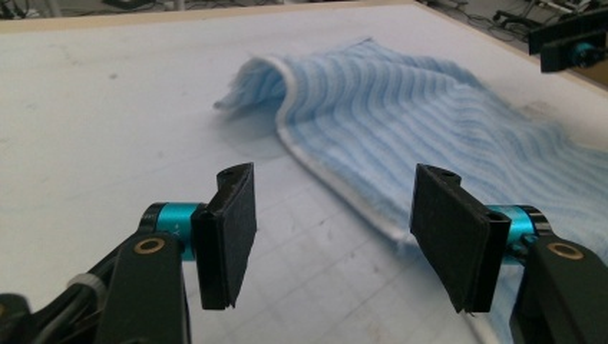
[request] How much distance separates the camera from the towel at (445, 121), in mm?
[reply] 276 millimeters.
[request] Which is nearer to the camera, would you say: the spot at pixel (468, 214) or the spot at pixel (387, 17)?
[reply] I'd say the spot at pixel (468, 214).
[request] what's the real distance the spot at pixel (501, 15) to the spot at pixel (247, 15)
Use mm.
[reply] It comes to 3631 millimeters.
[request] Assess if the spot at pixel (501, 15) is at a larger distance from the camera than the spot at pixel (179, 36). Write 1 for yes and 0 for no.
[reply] 1
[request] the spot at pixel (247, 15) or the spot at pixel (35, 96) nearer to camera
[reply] That's the spot at pixel (35, 96).
